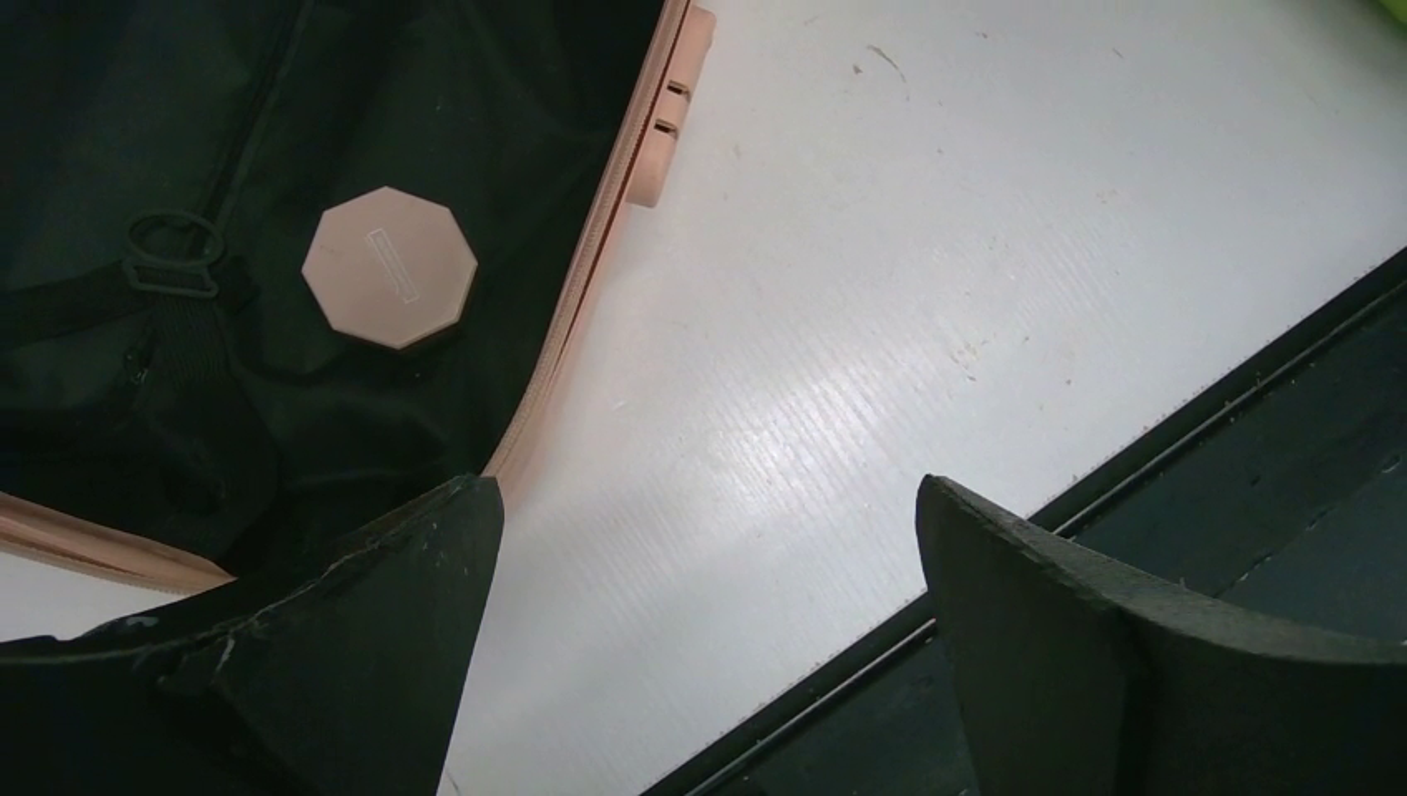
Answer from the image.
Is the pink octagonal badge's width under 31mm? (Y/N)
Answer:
N
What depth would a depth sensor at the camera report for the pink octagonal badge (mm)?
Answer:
296mm
